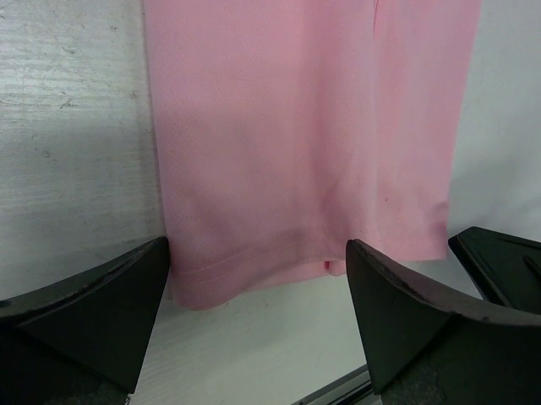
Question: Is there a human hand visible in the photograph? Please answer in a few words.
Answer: No, none is visible.

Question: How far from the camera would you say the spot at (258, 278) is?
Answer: approximately 0.176 m

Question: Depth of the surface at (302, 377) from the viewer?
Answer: approximately 0.220 m

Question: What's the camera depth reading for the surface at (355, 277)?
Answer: approximately 0.132 m

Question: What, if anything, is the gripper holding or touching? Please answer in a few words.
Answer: Apparently touching pink fabric

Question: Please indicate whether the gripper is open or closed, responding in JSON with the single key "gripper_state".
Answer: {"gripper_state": "open"}

